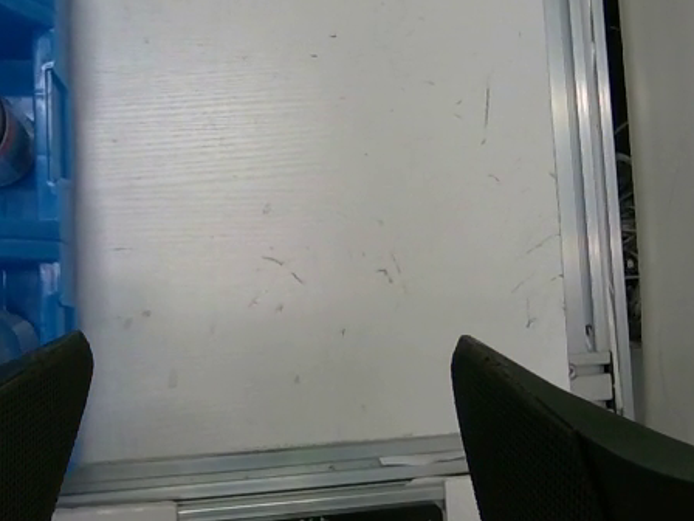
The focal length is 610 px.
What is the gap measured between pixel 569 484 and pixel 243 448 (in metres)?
0.390

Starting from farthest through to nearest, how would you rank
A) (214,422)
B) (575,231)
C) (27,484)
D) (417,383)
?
(575,231), (417,383), (214,422), (27,484)

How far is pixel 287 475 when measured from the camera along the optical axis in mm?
453

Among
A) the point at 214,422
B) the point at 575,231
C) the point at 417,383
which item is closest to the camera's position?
the point at 214,422

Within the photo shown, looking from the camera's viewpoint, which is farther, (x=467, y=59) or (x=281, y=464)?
(x=467, y=59)

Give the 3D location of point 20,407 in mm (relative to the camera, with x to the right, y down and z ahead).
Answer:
(-61, 27, 107)

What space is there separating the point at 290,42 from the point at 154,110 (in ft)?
0.383

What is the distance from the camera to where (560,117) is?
0.518m

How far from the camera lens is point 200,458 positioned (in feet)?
1.449

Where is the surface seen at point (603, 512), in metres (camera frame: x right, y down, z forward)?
(0.033, 0.032, 0.079)

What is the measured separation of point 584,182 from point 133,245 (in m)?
0.371

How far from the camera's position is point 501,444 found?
117 millimetres

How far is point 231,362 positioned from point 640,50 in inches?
17.35

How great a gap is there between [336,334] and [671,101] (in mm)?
334

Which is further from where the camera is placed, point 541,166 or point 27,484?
point 541,166

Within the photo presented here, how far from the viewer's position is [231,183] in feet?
1.495

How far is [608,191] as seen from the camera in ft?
1.777

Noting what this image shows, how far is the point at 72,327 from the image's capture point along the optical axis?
40.1 centimetres

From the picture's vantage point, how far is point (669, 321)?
0.527 m

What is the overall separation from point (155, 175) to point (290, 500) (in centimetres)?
26.5

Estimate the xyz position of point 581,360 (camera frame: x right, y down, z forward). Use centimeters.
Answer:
(19.4, 8.3, 51.7)

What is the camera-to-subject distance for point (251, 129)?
461mm

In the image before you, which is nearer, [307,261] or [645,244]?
[307,261]
